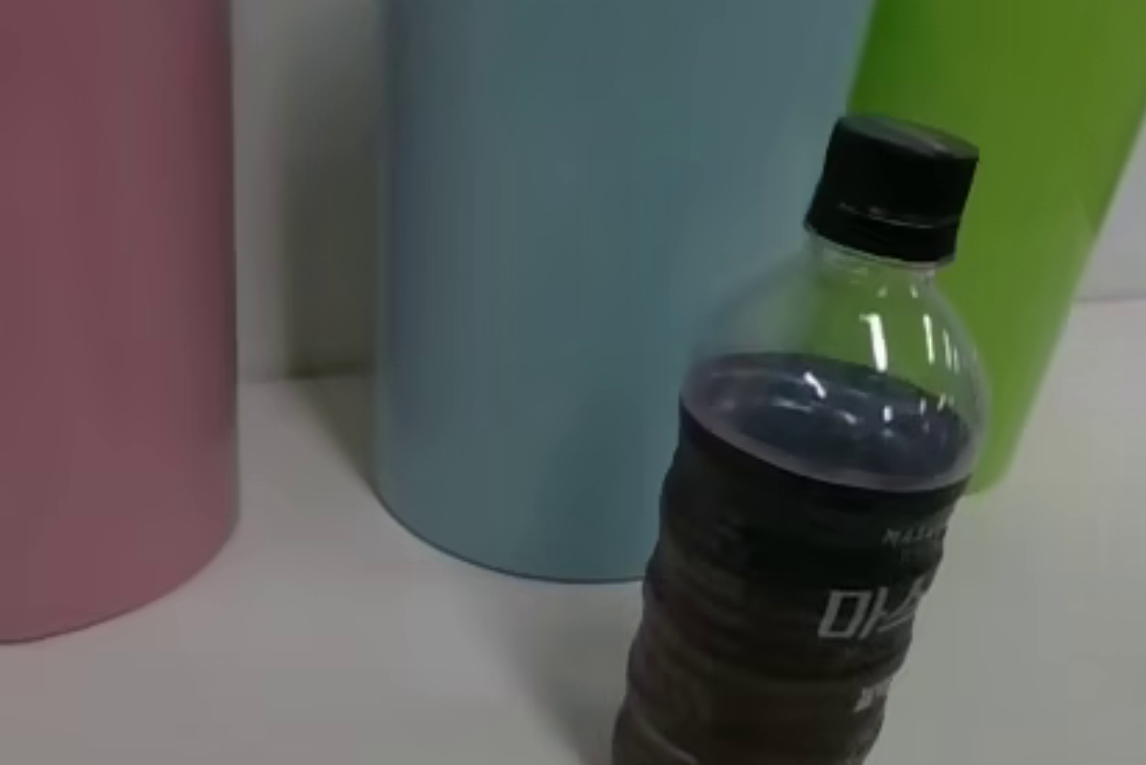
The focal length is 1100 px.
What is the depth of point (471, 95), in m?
0.306
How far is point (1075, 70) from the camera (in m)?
0.384
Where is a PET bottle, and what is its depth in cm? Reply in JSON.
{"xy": [805, 543], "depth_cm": 22.8}
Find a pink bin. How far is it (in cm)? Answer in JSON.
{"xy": [98, 184], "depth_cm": 26.8}
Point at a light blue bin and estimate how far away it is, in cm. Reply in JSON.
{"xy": [613, 184], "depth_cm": 31.1}
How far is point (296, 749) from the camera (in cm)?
29.8
